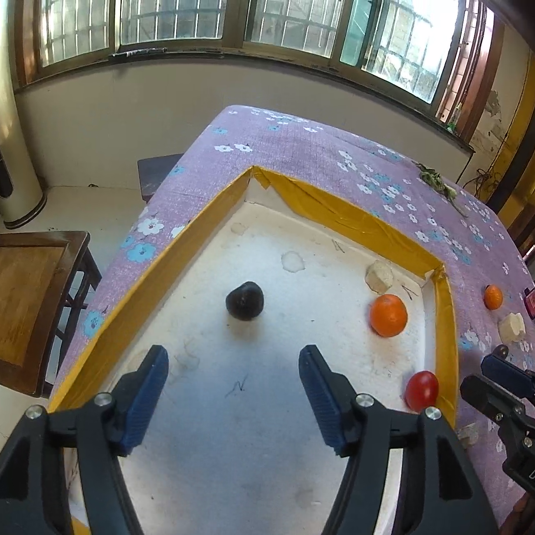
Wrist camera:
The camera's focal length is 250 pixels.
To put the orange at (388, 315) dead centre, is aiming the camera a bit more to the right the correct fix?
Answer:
Yes
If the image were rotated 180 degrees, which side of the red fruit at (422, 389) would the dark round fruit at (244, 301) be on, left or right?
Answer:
Right
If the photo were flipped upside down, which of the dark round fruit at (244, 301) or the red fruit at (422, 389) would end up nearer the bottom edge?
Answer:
The dark round fruit
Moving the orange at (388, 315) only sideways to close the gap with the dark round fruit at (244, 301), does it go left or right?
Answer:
Left
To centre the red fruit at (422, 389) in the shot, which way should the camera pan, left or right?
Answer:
Right
